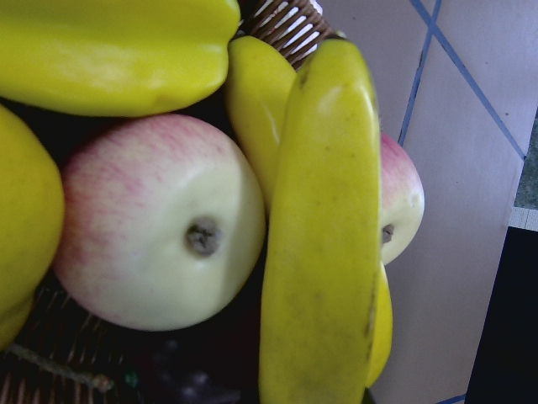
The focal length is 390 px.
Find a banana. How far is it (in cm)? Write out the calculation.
Position in the image: (324, 257)
Endpoints: (270, 218), (378, 228)
Span in pixels = √((378 − 270)² + (228 − 218)²) = 108 px
Real span ≈ 3.2 cm
Depth = focal length × real span ÷ span in pixels = 390 × 3.2 ÷ 108 = 11.6 cm
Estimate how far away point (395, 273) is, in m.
0.39
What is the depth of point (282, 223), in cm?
11.3
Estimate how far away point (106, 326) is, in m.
0.18
